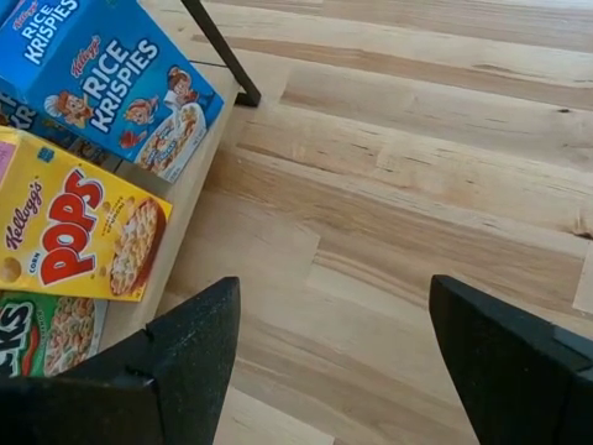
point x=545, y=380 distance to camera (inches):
2.4
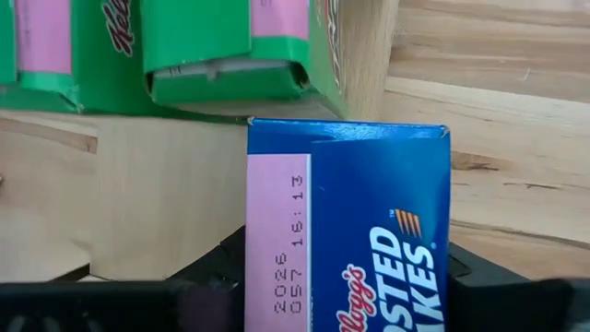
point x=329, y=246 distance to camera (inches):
2.4
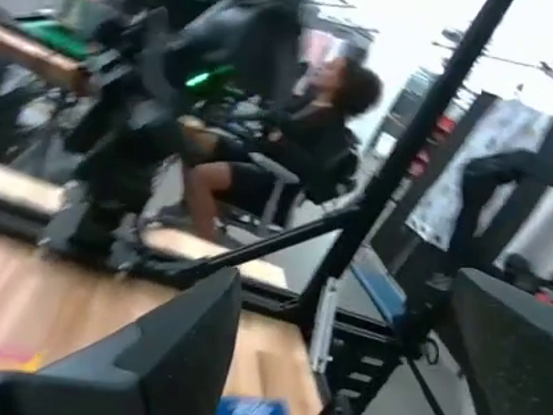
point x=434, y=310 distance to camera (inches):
31.3
